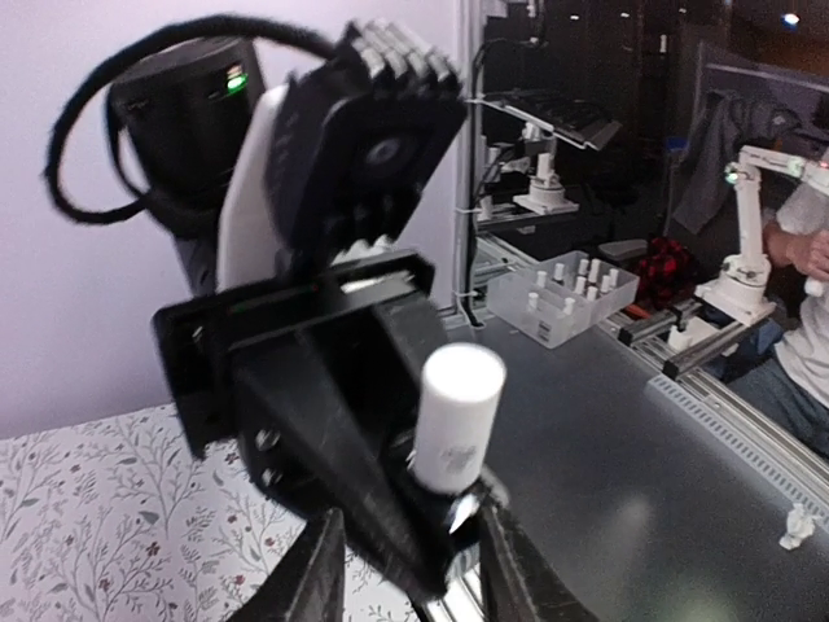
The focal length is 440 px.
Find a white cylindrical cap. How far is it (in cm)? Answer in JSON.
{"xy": [464, 375], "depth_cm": 8.3}
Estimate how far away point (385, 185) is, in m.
0.098
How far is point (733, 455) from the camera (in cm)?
47.4
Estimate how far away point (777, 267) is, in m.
0.885
